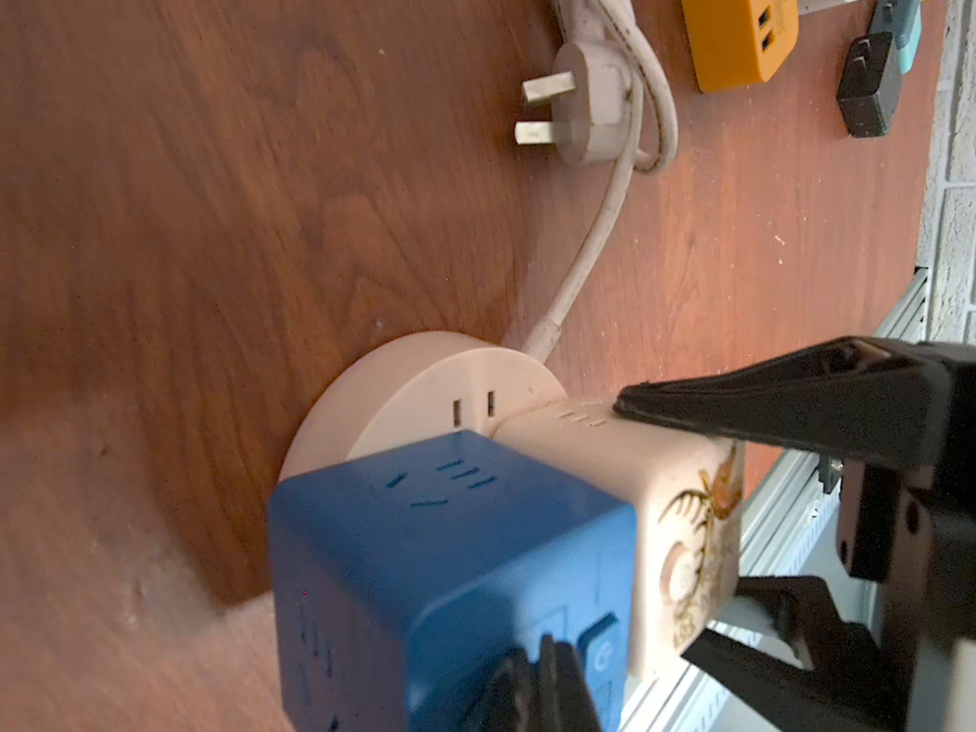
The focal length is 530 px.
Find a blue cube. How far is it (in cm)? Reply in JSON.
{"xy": [444, 550], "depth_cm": 9.5}
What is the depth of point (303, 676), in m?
0.11
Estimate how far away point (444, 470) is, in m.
0.13
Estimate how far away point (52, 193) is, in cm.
10.5
